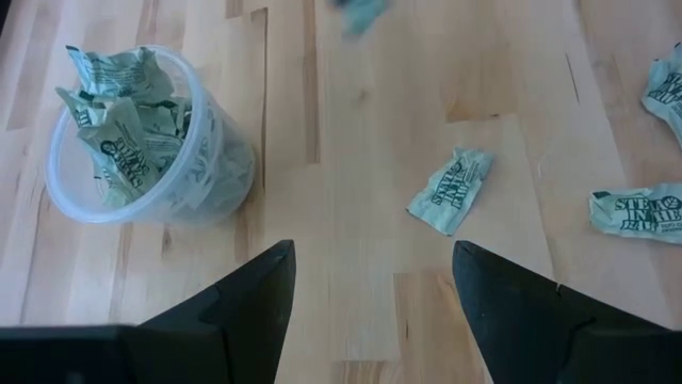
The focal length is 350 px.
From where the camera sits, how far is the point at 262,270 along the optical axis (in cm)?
8.2

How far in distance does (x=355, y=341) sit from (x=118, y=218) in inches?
5.69

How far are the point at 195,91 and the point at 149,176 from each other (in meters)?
0.055

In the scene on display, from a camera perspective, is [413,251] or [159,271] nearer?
[413,251]

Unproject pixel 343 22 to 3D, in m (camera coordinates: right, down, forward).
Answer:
(0.000, -0.135, 0.270)

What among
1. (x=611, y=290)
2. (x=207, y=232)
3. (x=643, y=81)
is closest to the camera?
(x=611, y=290)

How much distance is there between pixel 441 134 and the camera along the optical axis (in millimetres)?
223

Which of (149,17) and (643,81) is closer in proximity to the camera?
(643,81)

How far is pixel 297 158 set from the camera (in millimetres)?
249

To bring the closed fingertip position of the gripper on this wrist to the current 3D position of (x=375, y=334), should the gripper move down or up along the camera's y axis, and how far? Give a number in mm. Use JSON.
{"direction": "down", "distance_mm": 62}

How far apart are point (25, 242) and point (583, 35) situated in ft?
1.533

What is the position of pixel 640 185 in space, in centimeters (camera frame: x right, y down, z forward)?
(15.9, -0.5, 18.3)

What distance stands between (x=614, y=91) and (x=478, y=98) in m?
0.074

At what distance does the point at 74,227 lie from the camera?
29.4 cm

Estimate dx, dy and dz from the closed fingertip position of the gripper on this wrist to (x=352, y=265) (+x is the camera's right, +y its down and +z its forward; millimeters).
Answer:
(-5, 25, 107)

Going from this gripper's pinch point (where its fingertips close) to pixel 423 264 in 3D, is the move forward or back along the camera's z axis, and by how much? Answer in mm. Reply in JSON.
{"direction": "forward", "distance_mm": 95}

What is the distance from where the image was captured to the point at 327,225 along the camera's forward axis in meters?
0.228

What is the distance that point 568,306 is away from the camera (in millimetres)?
65

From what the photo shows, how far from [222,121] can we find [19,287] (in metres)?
0.254

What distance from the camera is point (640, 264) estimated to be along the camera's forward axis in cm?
17.4

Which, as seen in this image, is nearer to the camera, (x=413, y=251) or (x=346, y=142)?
(x=413, y=251)

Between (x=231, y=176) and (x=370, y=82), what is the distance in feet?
0.385

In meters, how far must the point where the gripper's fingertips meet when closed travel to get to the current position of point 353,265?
0.110

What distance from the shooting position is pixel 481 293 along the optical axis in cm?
8.8

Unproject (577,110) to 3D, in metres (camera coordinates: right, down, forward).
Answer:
(0.138, -0.050, 0.203)

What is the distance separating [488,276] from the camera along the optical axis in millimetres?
84

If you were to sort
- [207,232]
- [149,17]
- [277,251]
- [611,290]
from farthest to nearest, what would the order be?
[149,17]
[207,232]
[611,290]
[277,251]
